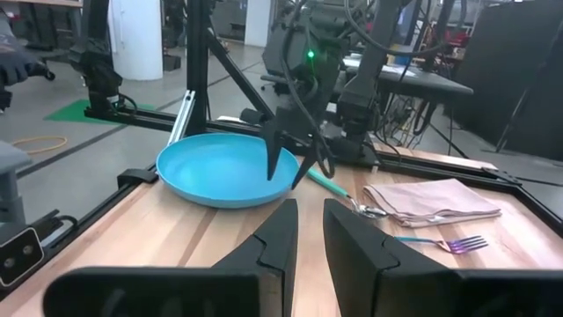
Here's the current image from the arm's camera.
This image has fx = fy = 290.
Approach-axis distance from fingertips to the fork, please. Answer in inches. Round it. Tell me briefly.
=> Roughly 10 in.
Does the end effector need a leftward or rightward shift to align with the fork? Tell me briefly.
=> Should be right.
